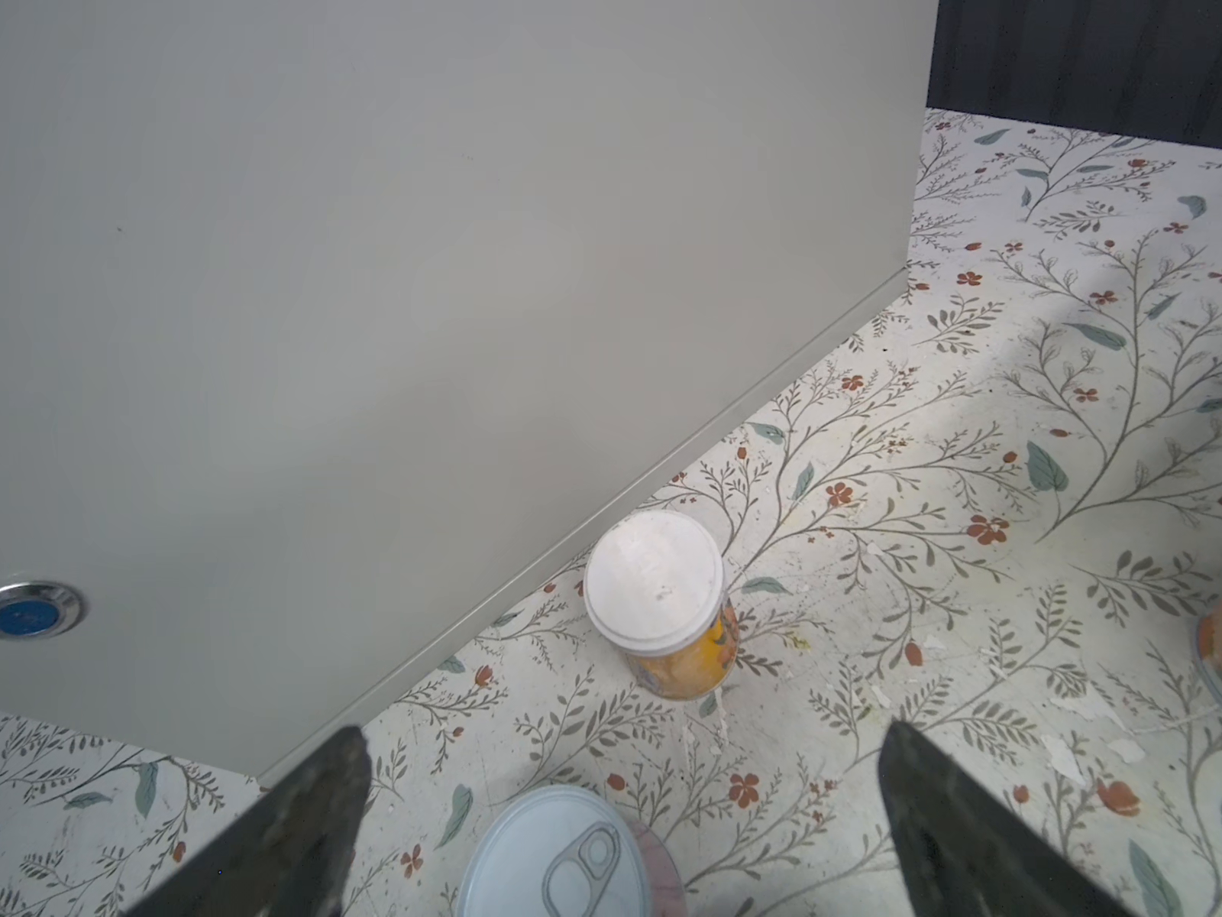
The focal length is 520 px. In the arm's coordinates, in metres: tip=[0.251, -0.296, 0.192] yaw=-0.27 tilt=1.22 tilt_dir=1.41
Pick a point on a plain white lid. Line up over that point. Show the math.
Plain white lid: at (653, 575)
Where the gripper would land: (734, 876)
Gap right in the image ~ -0.012 m
Gap up in the image ~ 0.096 m
Image right, in the arm's axes = (cos(yaw), sin(yaw)) = (cos(-0.27), sin(-0.27)) = (0.964, -0.267)
Image up, in the arm's axes = (-sin(yaw), cos(yaw)) = (0.267, 0.964)
Move = gap right * image right + gap up * image up = -0.012 * (0.964, -0.267) + 0.096 * (0.267, 0.964) = (0.014, 0.096) m
Goal = tip + move = (0.251, -0.296) + (0.014, 0.096) = (0.265, -0.200) m
Distance to move = sqrt(0.014**2 + 0.096**2) = 0.097 m
Lined up before moving (within 0.02 m)? 0.097 >= 0.02, so no
